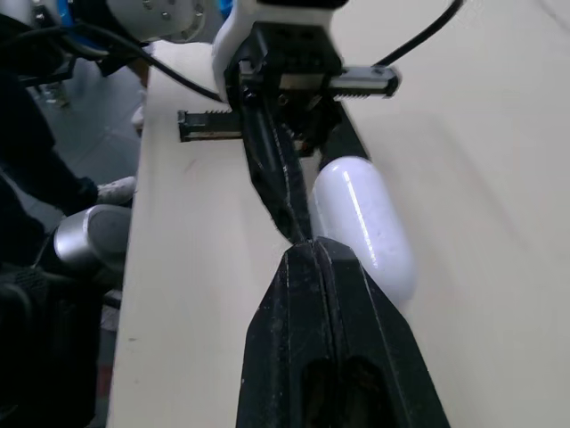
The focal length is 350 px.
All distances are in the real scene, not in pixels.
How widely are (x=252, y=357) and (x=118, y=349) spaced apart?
174 mm

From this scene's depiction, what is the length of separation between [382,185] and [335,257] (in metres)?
0.058

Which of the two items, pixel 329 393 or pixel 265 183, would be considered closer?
pixel 329 393

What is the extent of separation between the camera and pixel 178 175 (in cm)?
26.0

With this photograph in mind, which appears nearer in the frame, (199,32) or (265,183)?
(265,183)

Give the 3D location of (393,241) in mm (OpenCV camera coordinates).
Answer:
(32, 8, 104)

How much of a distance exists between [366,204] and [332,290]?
5.3cm

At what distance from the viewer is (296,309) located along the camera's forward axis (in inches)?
2.58

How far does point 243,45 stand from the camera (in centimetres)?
15.6

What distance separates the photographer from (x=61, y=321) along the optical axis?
31.5cm

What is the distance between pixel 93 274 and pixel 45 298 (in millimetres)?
61

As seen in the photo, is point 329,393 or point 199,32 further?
point 199,32

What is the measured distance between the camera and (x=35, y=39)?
0.806ft

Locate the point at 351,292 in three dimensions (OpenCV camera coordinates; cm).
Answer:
(1.3, 1.5, 6.8)

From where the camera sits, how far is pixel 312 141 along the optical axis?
6.67 inches

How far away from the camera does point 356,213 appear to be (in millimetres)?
113

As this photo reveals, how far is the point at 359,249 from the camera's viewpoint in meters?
0.105

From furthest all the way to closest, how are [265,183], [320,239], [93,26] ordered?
1. [93,26]
2. [265,183]
3. [320,239]

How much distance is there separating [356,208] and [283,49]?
0.077 m

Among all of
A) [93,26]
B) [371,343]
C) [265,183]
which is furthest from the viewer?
[93,26]

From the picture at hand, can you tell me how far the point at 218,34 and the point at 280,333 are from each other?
15.2 cm

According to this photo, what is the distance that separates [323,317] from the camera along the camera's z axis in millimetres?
66

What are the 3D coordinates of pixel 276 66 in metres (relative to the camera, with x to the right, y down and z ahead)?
(-0.004, -0.060, 0.141)
